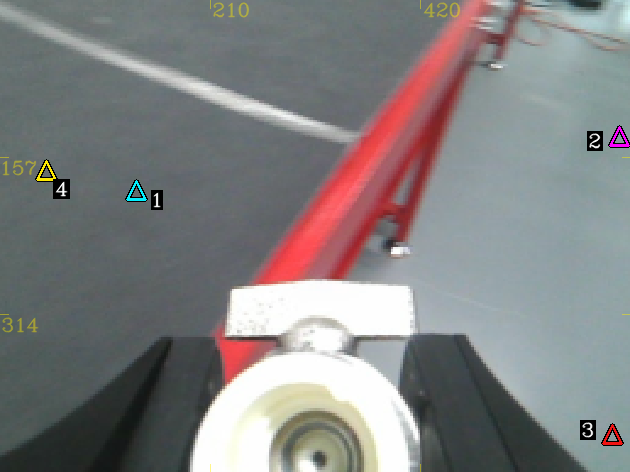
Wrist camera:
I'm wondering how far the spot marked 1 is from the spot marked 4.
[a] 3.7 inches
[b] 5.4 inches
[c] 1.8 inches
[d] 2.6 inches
[a] 3.7 inches
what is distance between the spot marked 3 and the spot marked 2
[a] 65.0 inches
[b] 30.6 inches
[a] 65.0 inches
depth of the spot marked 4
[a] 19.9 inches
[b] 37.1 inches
[a] 19.9 inches
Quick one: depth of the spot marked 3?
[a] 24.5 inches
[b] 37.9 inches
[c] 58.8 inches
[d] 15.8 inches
[c] 58.8 inches
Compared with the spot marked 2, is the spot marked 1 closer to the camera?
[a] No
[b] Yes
[b] Yes
